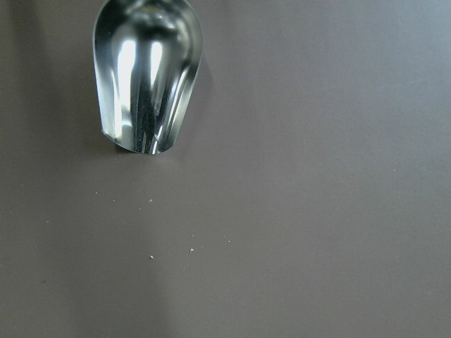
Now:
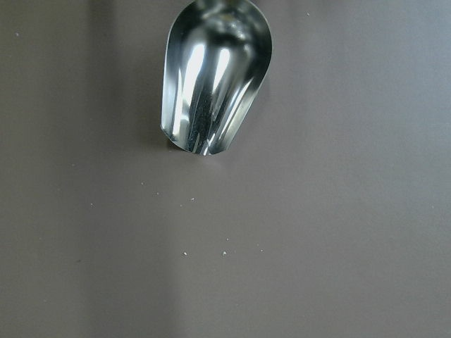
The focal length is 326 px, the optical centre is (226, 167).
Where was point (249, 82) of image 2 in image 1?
[186, 71]
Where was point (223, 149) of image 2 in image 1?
[172, 144]
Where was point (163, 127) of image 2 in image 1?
[106, 132]
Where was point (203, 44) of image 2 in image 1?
[132, 40]
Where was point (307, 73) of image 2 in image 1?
[247, 54]
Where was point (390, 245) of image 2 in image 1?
[356, 214]
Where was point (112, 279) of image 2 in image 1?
[81, 295]
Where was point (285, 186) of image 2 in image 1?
[242, 173]
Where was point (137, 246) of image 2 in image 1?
[101, 257]
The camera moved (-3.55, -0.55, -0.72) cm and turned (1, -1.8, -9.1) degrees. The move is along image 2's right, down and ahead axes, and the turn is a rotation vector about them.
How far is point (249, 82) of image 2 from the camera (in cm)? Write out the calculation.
Same point in image 1: (186, 71)
Lens distortion: small
Without the rotation = (186, 71) rotated by (-1, 1.8, 9.1) degrees = (212, 73)
Shift in x = 212 - 249 = -37 px
Pixels from centre = 212 - 226 = -14 px
Depth = (focal length * move right - pixels from centre * move ahead) / shift = (326 * (-3.55) - (-14) * (-0.72)) / (-37) = (-1157.3 - 10.08) / (-37) = -1167.38 / (-37) = 31.6 cm
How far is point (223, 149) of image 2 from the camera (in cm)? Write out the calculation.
Same point in image 1: (172, 144)
Lens distortion: small
Without the rotation = (172, 144) rotated by (-1, 1.8, 9.1) degrees = (186, 142)
Shift in x = 186 - 223 = -37 px
Pixels from centre = 186 - 226 = -40 px
Depth = (focal length * move right - pixels from centre * move ahead) / shift = (326 * (-3.55) - (-40) * (-0.72)) / (-37) = (-1157.3 - 28.8) / (-37) = -1186.1 / (-37) = 32.1 cm
